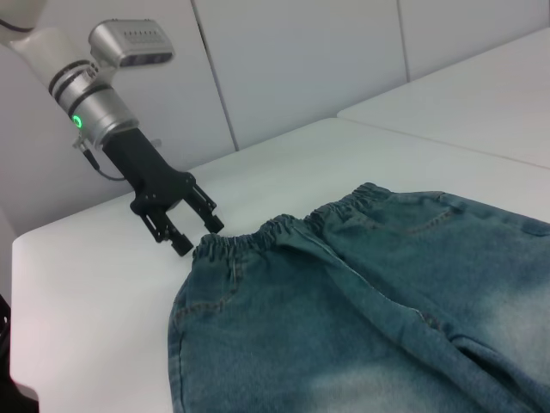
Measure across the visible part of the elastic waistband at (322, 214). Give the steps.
True span ≈ 24.7 cm
Endpoints: (193, 256), (392, 192)
Span in the image = √((392 - 193)² + (256 - 192)²) = 209 px
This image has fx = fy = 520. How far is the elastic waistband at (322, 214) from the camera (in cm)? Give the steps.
Depth = focal length · true span / span in the image = 520 · 24.7 / 209 = 61.5 cm
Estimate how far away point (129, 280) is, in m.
0.61
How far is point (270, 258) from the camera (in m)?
0.56
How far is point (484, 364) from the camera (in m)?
0.36
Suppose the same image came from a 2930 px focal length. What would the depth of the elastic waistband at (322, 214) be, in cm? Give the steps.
Depth = focal length · true span / span in the image = 2930 · 24.7 / 209 = 346.3 cm
